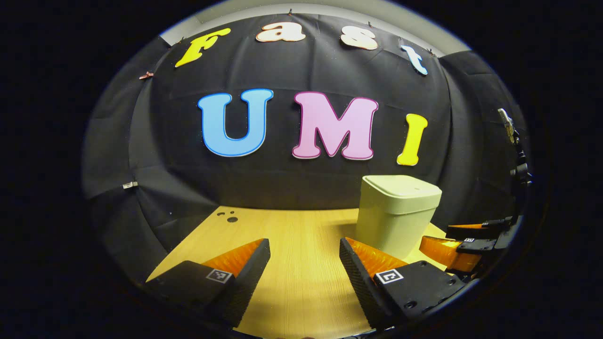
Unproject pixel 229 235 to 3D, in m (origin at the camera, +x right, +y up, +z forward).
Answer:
(-0.291, -0.286, 0.509)

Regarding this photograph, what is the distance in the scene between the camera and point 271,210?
29.74 inches

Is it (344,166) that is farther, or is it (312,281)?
(344,166)

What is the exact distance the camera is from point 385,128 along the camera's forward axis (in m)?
0.555

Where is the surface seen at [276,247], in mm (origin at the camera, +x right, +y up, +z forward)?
(-88, -300, 472)

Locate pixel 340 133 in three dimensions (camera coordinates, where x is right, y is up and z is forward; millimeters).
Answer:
(160, 185, 578)

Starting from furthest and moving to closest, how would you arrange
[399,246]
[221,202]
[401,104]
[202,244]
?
[221,202] → [401,104] → [202,244] → [399,246]

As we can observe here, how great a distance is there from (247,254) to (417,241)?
454 millimetres

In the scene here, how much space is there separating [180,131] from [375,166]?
0.954m

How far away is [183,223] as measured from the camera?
62.7cm

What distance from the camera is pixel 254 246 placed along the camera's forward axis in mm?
126

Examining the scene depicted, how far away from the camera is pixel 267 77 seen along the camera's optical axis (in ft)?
1.630

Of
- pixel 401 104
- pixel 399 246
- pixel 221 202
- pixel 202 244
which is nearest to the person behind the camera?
pixel 399 246

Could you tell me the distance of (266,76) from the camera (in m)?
0.495

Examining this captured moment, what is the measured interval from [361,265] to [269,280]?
0.367 m

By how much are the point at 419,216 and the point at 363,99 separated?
53.6 centimetres

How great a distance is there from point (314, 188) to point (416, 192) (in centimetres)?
47.1

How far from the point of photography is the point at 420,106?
480 millimetres

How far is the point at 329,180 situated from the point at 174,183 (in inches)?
32.47

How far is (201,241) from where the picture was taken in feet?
1.434

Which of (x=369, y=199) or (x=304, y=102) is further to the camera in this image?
(x=304, y=102)

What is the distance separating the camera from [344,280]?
12.05 inches

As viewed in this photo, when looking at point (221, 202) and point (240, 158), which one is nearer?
point (240, 158)
